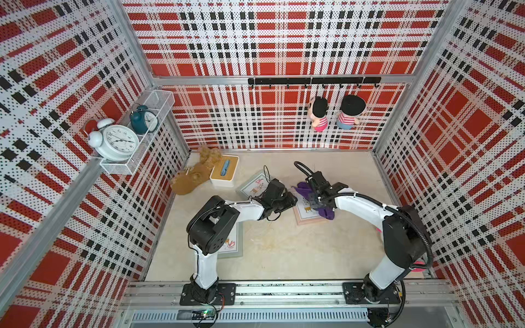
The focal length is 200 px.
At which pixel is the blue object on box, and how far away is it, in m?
(227, 162), 1.125 m
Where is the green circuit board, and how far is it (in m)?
(198, 314), 0.729 m
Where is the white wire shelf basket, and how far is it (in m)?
(160, 102), 0.922 m
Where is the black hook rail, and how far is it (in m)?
(358, 80), 0.901 m
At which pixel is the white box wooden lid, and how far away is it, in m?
(216, 178), 1.053 m
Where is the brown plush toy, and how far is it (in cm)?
(186, 180), 99.0 cm
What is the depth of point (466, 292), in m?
0.705
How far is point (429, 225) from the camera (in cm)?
87.4
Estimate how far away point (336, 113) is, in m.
1.087
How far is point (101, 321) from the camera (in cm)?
65.0
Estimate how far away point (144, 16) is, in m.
0.744
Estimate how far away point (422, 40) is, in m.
0.810
